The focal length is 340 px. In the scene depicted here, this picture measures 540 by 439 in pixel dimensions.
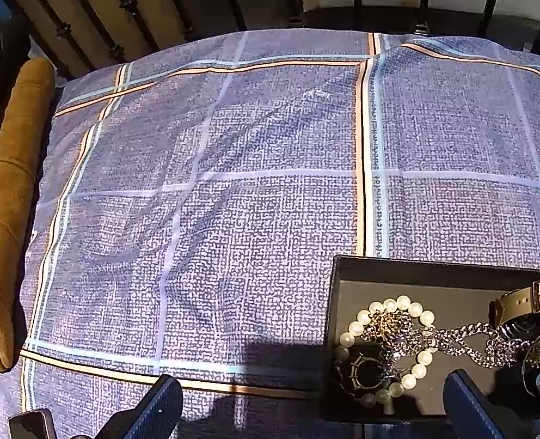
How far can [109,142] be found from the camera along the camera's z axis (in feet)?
1.129

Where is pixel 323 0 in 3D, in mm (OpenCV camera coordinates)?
(136, -694, 875)

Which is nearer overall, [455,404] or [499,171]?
[455,404]

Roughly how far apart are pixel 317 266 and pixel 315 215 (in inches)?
1.58

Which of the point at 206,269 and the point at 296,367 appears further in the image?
the point at 206,269

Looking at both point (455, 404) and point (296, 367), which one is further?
point (296, 367)

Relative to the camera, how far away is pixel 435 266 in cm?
18.0

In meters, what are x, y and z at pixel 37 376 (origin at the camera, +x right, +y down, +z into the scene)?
(-0.229, 0.133, 0.236)

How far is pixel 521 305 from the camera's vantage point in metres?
0.154

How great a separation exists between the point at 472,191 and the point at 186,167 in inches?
9.64

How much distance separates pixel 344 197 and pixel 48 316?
0.962ft

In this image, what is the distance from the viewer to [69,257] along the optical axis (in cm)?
28.7

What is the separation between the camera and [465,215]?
22.6 centimetres

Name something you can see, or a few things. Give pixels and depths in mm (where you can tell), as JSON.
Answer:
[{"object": "silver chain", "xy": [461, 340]}, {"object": "black tray", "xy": [423, 269], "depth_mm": 188}, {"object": "pearl bracelet", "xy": [415, 310]}, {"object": "blue checked cloth", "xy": [233, 196], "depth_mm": 271}]

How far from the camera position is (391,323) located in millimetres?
202

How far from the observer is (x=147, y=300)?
0.810ft

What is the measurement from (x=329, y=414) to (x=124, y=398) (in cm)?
15.6

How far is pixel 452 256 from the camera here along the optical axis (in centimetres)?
21.7
